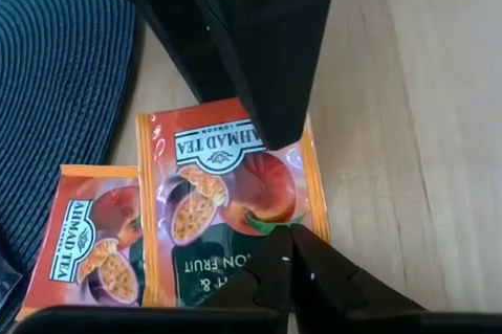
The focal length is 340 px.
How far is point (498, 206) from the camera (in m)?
0.091
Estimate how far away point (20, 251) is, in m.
0.147
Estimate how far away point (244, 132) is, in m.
0.119
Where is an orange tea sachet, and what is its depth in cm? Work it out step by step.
Pixel: (227, 188)
Edge pixels: (142, 205), (323, 198)
Apparent size = √((323 − 142)² + (205 − 198)²) = 181 px
Actual size ≈ 6.3 cm
Depth = focal length × actual size ÷ apparent size = 340 × 6.3 ÷ 181 = 11.8 cm
